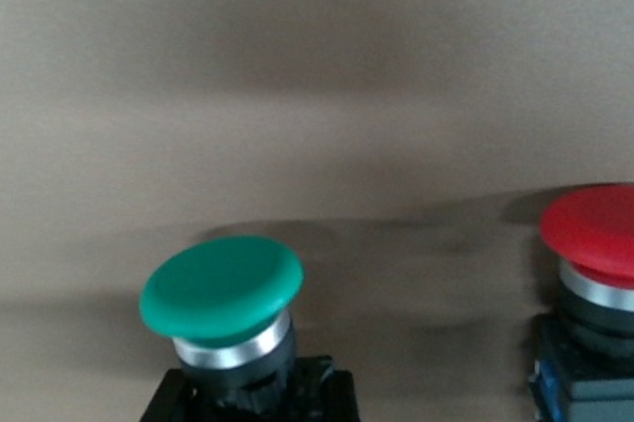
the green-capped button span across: 3.6 cm
